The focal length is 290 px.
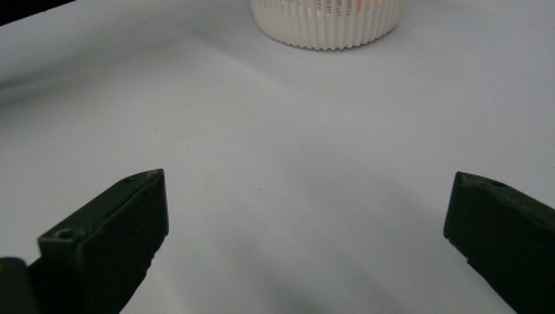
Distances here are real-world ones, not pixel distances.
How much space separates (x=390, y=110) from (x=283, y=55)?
114mm

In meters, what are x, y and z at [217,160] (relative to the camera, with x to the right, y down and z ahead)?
(-0.039, 0.002, 0.186)

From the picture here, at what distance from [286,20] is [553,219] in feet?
0.751

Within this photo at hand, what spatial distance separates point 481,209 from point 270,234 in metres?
0.096

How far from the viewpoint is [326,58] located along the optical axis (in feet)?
0.806

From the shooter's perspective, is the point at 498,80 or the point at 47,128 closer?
the point at 498,80

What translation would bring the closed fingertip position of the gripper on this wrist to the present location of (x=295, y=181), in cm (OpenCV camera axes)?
(0.2, 0.8, 5.5)

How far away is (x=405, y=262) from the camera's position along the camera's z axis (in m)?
0.129

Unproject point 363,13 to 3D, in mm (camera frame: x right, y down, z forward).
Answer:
(68, -113, 224)

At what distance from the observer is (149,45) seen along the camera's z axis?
0.311 m

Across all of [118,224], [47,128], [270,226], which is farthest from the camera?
[47,128]

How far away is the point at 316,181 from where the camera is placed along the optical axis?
16.5 centimetres

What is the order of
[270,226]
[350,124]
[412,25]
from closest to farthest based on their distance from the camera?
[270,226], [350,124], [412,25]

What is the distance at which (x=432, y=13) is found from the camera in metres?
0.269

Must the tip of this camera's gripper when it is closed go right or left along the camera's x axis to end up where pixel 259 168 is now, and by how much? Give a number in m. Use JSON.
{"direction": "left", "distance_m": 0.019}

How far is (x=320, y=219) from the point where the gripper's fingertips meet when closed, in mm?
47

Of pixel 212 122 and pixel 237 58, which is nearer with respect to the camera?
pixel 212 122

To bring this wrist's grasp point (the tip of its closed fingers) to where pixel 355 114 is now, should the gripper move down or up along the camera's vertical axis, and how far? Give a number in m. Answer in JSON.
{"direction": "up", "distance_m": 0.036}

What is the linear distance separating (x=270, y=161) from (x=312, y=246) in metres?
0.061

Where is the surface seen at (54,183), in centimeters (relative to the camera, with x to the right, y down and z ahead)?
(-15.3, 1.9, 19.4)

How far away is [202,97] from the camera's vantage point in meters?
0.234

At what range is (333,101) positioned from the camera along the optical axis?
8.17 inches

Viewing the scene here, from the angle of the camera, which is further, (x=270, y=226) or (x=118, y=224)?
(x=270, y=226)

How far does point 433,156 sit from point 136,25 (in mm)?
364

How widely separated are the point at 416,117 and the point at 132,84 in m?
0.243

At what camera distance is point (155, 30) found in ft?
1.100

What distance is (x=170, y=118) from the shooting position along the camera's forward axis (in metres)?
0.222
